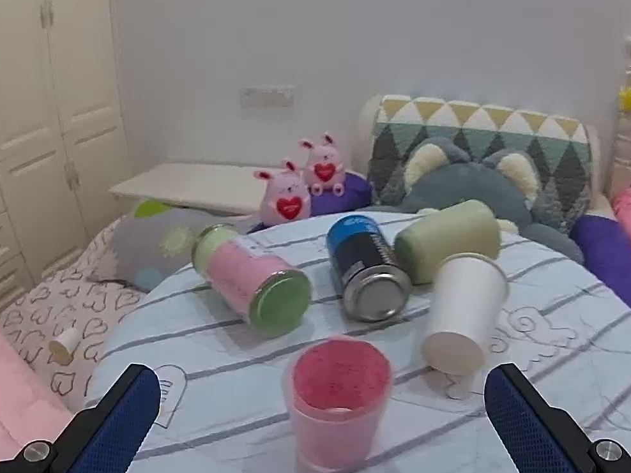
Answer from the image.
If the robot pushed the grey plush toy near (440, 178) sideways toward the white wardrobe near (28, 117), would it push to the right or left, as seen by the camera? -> Left
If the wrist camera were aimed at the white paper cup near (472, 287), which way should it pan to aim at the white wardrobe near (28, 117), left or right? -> Left
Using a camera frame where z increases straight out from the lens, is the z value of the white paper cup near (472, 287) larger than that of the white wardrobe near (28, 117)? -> No
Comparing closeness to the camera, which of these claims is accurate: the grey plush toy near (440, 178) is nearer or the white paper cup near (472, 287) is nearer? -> The white paper cup is nearer
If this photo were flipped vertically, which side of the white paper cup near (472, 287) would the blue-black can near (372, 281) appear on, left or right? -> Left
